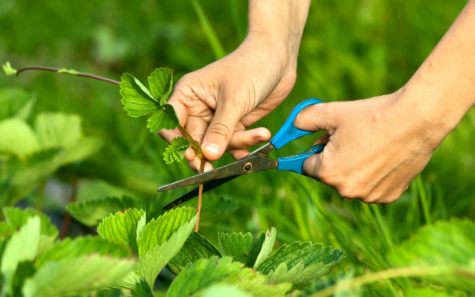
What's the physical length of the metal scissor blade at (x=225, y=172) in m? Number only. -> 0.105
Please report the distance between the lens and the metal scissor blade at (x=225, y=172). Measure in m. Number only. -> 0.663
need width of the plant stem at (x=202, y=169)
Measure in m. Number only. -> 0.003
